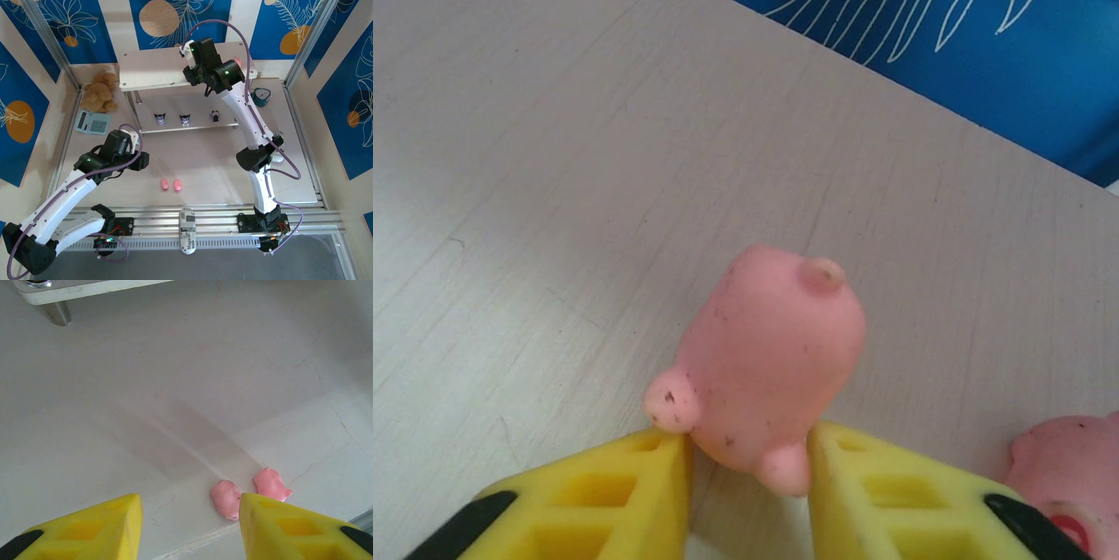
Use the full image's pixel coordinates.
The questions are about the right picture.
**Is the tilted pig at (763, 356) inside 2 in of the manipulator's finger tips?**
yes

